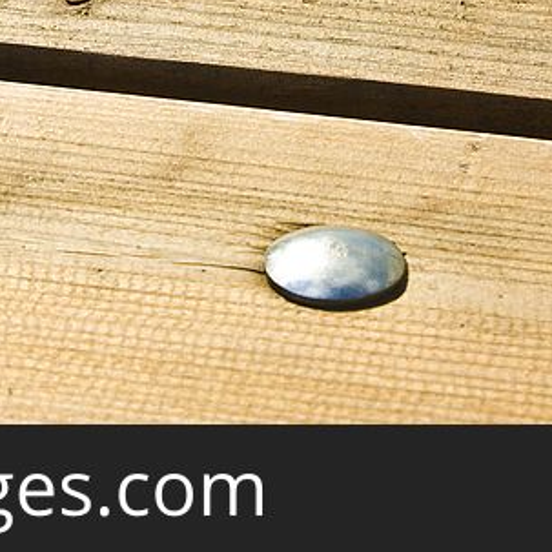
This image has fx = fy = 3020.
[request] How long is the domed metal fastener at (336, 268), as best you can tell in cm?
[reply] 2.2 cm
